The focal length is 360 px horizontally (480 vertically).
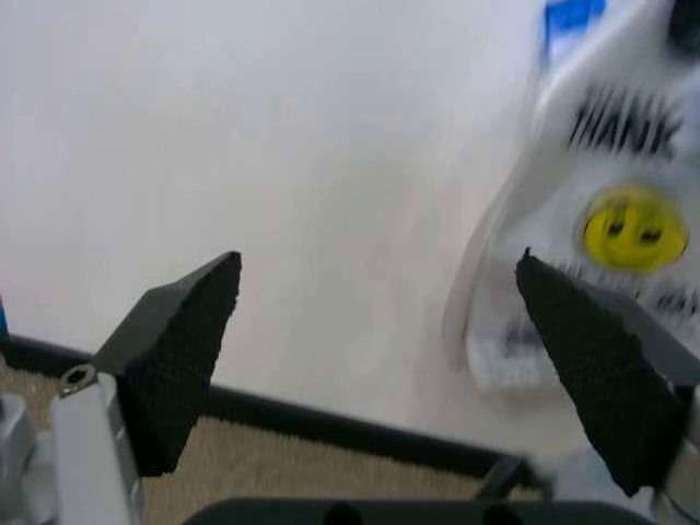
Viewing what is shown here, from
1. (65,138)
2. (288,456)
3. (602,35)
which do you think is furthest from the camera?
(288,456)

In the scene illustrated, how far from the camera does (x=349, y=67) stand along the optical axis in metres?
0.38

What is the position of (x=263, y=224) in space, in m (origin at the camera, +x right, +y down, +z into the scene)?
(-0.108, -0.039, 0.453)

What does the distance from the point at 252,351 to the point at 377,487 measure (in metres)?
0.25

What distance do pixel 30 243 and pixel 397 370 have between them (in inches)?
20.70

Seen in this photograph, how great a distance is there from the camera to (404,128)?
40.5 centimetres

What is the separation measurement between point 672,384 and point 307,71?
37.8cm

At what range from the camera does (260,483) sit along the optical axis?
0.52 m

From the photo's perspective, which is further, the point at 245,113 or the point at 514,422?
the point at 514,422

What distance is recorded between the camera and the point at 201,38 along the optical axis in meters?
0.38

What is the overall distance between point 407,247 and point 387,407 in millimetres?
209

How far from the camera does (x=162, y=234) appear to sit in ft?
1.52

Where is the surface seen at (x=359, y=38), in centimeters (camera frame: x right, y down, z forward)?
(1.3, -18.0, 37.4)

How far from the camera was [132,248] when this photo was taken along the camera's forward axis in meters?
0.47

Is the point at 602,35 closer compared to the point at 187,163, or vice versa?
the point at 602,35

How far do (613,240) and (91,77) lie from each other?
2.000ft

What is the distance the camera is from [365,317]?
496 mm

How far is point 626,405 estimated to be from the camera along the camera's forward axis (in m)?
0.08

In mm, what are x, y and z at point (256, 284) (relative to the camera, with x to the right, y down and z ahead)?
(-124, 20, 484)

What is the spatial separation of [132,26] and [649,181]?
1.878 ft

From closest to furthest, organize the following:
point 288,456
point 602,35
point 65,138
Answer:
point 602,35 → point 65,138 → point 288,456

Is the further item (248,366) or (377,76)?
(248,366)

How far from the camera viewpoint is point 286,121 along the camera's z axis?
40.7 centimetres
